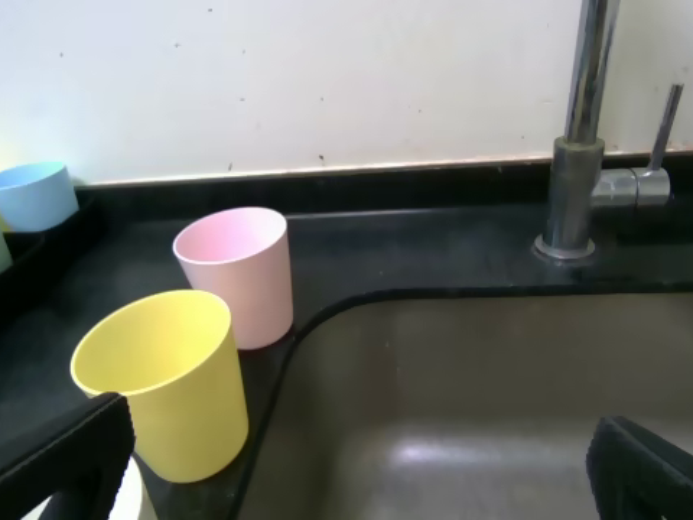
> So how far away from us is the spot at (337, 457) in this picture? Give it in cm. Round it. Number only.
32
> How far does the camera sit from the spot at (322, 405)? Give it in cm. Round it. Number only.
33
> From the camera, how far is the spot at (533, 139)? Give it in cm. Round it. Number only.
45
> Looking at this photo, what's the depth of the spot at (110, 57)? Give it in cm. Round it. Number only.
47
